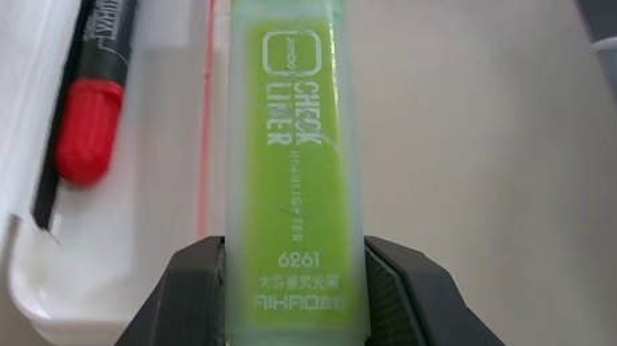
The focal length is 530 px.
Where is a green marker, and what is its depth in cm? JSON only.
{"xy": [297, 286], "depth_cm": 8.7}
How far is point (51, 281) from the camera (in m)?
0.15
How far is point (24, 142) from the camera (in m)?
0.15
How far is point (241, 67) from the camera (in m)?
0.10
